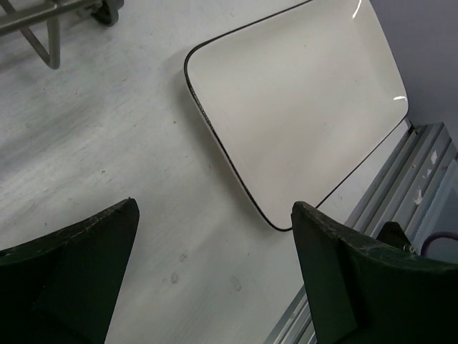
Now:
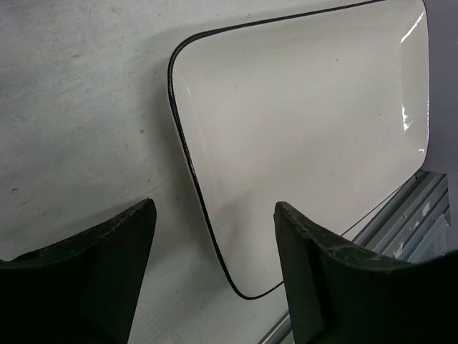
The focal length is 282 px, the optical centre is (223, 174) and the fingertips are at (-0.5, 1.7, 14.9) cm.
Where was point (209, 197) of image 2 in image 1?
[234, 160]
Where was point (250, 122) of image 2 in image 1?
[249, 102]
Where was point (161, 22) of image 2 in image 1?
[171, 48]
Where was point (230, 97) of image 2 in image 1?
[230, 87]
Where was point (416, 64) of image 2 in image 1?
[372, 33]
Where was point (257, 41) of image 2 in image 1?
[239, 41]
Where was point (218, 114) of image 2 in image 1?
[225, 100]
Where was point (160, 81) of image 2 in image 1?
[180, 86]
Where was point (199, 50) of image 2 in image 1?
[201, 56]
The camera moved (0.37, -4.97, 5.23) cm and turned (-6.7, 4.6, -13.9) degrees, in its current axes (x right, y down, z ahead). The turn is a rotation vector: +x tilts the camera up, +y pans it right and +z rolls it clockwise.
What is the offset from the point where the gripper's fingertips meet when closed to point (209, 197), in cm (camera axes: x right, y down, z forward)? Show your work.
Same point in image 1: (234, 160)
Lens distortion: small
Without the rotation = (234, 160) rotated by (6.7, -4.6, 13.9) degrees = (219, 127)
Disparity in y = 127 - 197 = -70 px
Pixels from centre = 127 - 174 = -47 px
Depth = (focal length * move down - pixels from centre * move ahead) / disparity = (282 * (-4.97) - (-47) * 5.23) / (-70) = (-1401.54 - (-245.81)) / (-70) = -1155.73 / (-70) = 16.5 cm
Right of the camera = (x - centre x) * depth / focal length = (209 - 223) * 16.5 / 282 = -0.8 cm
Down from the camera = (y - centre y) * depth / focal length = (197 - 174) * 16.5 / 282 = 1.3 cm
Offset = (right, down, depth) - fingertips = (-0.8, 1.3, 16.5) - (-0.5, 1.7, 14.9) = (-0.3, -0.4, 1.6) cm
Between the fingers? maybe
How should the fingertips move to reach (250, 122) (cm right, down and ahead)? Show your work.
Same point in image 1: (249, 102)
Lens distortion: small
Without the rotation = (249, 102) rotated by (6.7, -4.6, 13.9) degrees = (248, 73)
Disparity in y = 73 - 122 = -49 px
Pixels from centre = 73 - 174 = -101 px
Depth = (focal length * move down - pixels from centre * move ahead) / disparity = (282 * (-4.97) - (-101) * 5.23) / (-49) = (-1401.54 - (-528.23)) / (-49) = -873.31 / (-49) = 17.8 cm
Right of the camera = (x - centre x) * depth / focal length = (250 - 223) * 17.8 / 282 = 1.7 cm
Down from the camera = (y - centre y) * depth / focal length = (122 - 174) * 17.8 / 282 = -3.3 cm
Offset = (right, down, depth) - fingertips = (1.7, -3.3, 17.8) - (-0.5, 1.7, 14.9) = (2.2, -5.0, 2.9) cm
Between the fingers? no
